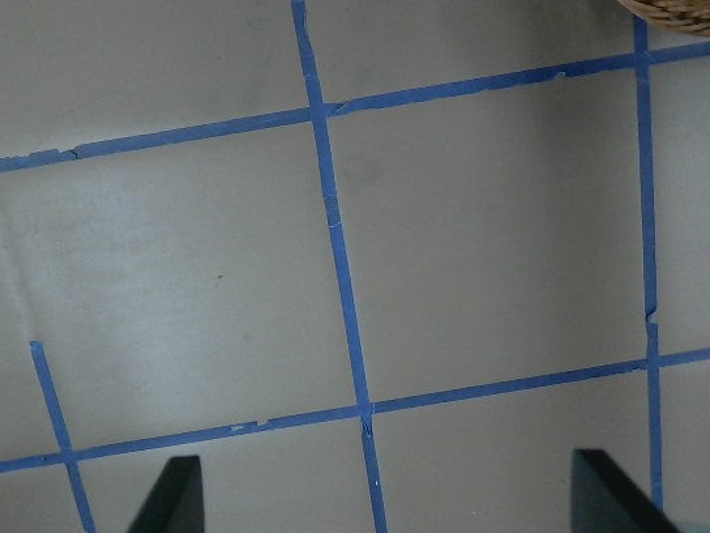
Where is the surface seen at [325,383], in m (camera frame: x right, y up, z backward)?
(-0.024, -0.094, -0.490)

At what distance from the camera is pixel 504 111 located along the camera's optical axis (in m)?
0.441

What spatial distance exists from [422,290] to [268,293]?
119 millimetres

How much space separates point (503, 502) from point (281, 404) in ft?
0.687

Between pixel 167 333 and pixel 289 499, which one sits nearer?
pixel 167 333

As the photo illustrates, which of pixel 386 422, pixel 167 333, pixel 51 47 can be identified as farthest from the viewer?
pixel 386 422

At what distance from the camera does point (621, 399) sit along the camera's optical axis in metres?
0.508

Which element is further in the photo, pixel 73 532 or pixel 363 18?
pixel 73 532

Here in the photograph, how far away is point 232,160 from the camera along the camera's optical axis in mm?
439

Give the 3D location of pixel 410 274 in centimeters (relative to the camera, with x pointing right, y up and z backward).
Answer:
(4.3, -0.6, -47.0)

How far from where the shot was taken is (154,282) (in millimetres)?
460

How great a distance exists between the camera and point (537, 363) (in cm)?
49.6

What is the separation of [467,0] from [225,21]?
169mm

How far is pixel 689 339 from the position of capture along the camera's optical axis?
497 millimetres

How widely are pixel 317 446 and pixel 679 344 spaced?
0.304 meters

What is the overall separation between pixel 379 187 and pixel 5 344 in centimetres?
31.4

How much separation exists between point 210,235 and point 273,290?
2.49 inches

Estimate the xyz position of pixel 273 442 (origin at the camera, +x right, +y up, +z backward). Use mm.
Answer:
(-67, -144, -501)

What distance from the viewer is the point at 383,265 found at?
46.7 cm

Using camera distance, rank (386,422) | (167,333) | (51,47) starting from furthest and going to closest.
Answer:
(386,422) > (167,333) > (51,47)

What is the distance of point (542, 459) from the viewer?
1.703 ft

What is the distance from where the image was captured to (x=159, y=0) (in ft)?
1.339

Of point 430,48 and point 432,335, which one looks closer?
point 430,48
